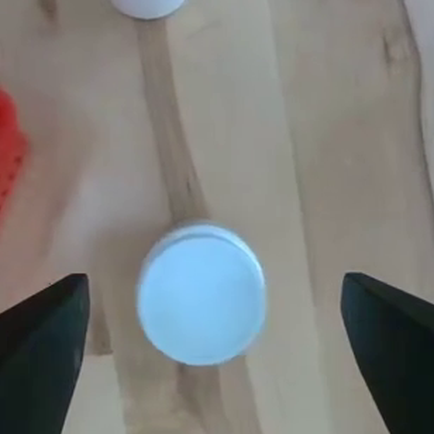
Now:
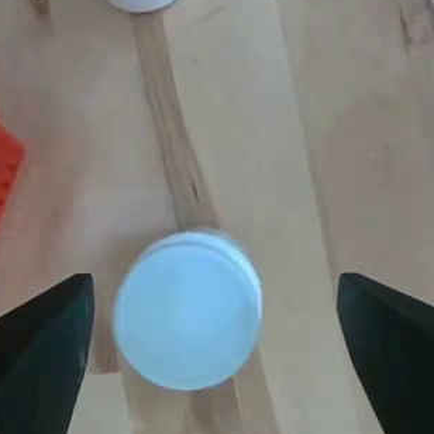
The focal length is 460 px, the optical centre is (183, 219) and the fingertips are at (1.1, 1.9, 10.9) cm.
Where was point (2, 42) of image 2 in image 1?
[9, 40]
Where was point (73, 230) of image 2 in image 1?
[73, 220]
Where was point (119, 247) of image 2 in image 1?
[117, 236]
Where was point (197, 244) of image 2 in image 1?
[213, 236]
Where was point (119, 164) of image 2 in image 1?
[118, 159]
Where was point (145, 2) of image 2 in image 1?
[150, 10]
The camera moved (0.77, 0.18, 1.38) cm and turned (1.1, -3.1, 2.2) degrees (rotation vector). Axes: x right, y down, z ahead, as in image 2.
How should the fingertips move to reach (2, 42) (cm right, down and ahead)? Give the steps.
Match in image 1: (9, 40)
Lens distortion: small
Corrected for the turn = (9, 40) rotated by (-1.1, 3.1, -2.2) degrees = (32, 60)
Disparity in x = 32 − 2 = 30 px
Pixels from centre = 32 − 183 = -151 px
Depth = (focal length × move right − pixels from centre × move ahead) / disparity = (460 × 0.77 − (-151) × 1.38) / 30 = (354.2 − (-208.38)) / 30 = 562.58 / 30 = 18.8 cm
Right of the camera = (x − centre x) × depth / focal length = (2 − 183) × 18.8 / 460 = -7.4 cm
Down from the camera = (y − centre y) × depth / focal length = (42 − 219) × 18.8 / 460 = -7.2 cm
Offset = (right, down, depth) − fingertips = (-7.4, -7.2, 18.8) − (1.1, 1.9, 10.9) = (-8.5, -9.1, 7.9) cm
Is that point where the fingertips would close? no
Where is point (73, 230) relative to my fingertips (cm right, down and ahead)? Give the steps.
Match in image 1: (73, 220)
Lens distortion: small
Corrected for the turn = (73, 220) rotated by (-1.1, 3.1, -2.2) degrees = (99, 232)
Disparity in x = 99 − 73 = 26 px
Pixels from centre = 99 − 183 = -84 px
Depth = (focal length × move right − pixels from centre × move ahead) / disparity = (460 × 0.77 − (-84) × 1.38) / 26 = (354.2 − (-115.92)) / 26 = 470.12 / 26 = 18.1 cm
Right of the camera = (x − centre x) × depth / focal length = (73 − 183) × 18.1 / 460 = -4.3 cm
Down from the camera = (y − centre y) × depth / focal length = (230 − 219) × 18.1 / 460 = 0.4 cm
Offset = (right, down, depth) − fingertips = (-4.3, 0.4, 18.1) − (1.1, 1.9, 10.9) = (-5.4, -1.5, 7.2) cm
Is that point where the fingertips would close? no
